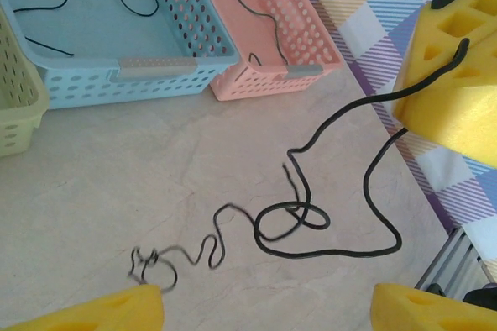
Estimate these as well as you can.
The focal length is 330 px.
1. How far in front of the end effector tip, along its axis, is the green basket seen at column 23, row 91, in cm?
approximately 18.6cm
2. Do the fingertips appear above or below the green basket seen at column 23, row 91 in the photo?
below
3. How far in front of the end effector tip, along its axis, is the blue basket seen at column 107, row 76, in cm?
approximately 23.4cm
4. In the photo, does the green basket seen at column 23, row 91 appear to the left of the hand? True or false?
true
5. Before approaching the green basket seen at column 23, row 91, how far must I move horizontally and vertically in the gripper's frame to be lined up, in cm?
18.5cm left, 2.1cm up
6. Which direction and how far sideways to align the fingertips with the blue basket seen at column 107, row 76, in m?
0.140m left
